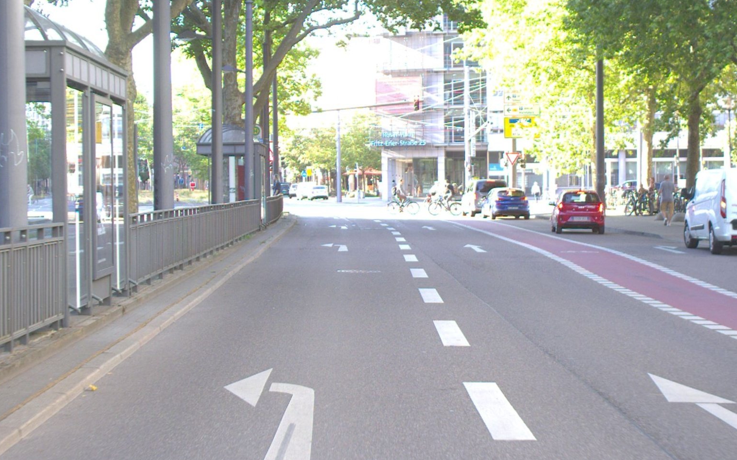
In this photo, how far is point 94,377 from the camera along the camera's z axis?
12.7m

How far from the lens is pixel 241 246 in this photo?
3571 cm

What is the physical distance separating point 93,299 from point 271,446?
20.4 ft

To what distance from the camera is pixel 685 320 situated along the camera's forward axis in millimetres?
20053

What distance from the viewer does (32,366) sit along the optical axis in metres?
12.3

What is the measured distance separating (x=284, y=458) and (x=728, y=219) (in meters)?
29.6

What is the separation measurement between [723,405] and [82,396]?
4.67 m

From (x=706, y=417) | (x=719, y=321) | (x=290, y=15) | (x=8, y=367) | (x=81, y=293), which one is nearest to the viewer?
(x=706, y=417)

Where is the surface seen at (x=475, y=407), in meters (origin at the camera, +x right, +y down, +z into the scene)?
(0.77, 1.28, 11.90)

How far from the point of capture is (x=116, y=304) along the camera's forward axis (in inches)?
648

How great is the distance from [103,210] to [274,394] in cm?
469

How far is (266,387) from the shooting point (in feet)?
42.2

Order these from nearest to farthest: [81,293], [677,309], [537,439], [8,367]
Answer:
[537,439] → [8,367] → [81,293] → [677,309]

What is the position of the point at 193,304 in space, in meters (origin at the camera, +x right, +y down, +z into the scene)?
(-2.19, 0.92, 20.45)

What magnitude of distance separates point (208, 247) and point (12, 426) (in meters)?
17.7

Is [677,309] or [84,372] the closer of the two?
[84,372]

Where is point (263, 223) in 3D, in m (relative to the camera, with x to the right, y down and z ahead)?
(-2.76, -0.19, 43.34)

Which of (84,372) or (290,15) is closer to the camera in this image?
(84,372)

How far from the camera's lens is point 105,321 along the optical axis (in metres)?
16.3

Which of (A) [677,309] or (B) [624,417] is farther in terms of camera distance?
(A) [677,309]

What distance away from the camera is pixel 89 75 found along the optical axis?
1575 cm

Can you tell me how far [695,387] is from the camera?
13291 millimetres

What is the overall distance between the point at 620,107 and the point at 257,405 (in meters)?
69.1
